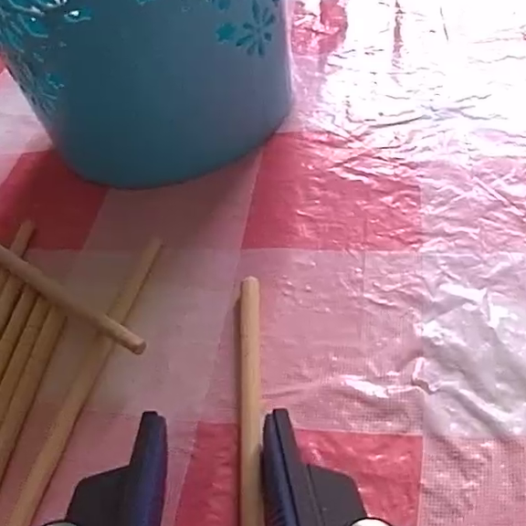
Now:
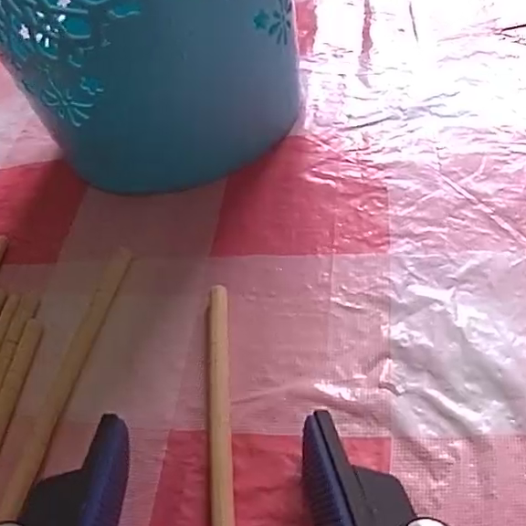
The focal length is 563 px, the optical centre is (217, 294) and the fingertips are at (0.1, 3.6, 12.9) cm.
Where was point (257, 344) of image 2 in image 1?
[291, 338]
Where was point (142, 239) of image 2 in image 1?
[170, 228]
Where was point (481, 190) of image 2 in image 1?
[513, 193]
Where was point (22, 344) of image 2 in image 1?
[44, 331]
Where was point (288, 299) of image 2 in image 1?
[323, 293]
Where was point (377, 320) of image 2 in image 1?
[410, 318]
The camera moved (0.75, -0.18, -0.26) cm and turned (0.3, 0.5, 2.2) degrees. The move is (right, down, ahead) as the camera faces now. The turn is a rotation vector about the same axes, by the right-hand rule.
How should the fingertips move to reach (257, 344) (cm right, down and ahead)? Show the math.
Same point in image 1: (291, 338)
Lens distortion: small
With the camera's turn undone = (291, 338) rotated by (-0.3, -0.5, -2.2) degrees = (288, 338)
Disparity in x = 288 - 257 = 31 px
Pixels from centre = 288 - 217 = 71 px
Depth = (focal length * move right - pixels from centre * move ahead) / disparity = (563 * 0.75 - 71 * (-0.26)) / 31 = (422.25 - (-18.46)) / 31 = 440.71 / 31 = 14.2 cm
Right of the camera = (x - centre x) * depth / focal length = (257 - 217) * 14.2 / 563 = 1.0 cm
Down from the camera = (y - centre y) * depth / focal length = (344 - 294) * 14.2 / 563 = 1.3 cm
Offset = (right, down, depth) - fingertips = (1.0, 1.3, 14.2) - (0.1, 3.6, 12.9) = (0.9, -2.3, 1.3) cm
Between the fingers? no
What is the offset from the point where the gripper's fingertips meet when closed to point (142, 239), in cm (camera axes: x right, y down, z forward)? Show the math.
Same point in image 1: (170, 228)
Lens distortion: small
With the camera's turn undone = (170, 228) rotated by (-0.3, -0.5, -2.2) degrees = (163, 233)
Disparity in x = 163 - 142 = 21 px
Pixels from centre = 163 - 217 = -54 px
Depth = (focal length * move right - pixels from centre * move ahead) / disparity = (563 * 0.75 - (-54) * (-0.26)) / 21 = (422.25 - 14.04) / 21 = 408.21 / 21 = 19.4 cm
Right of the camera = (x - centre x) * depth / focal length = (142 - 217) * 19.4 / 563 = -2.6 cm
Down from the camera = (y - centre y) * depth / focal length = (239 - 294) * 19.4 / 563 = -1.9 cm
Offset = (right, down, depth) - fingertips = (-2.6, -1.9, 19.4) - (0.1, 3.6, 12.9) = (-2.7, -5.5, 6.5) cm
Between the fingers? no
